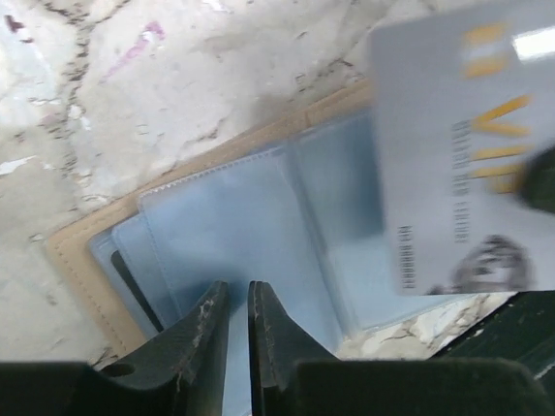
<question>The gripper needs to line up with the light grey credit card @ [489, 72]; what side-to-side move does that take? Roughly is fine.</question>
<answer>right 6 centimeters</answer>
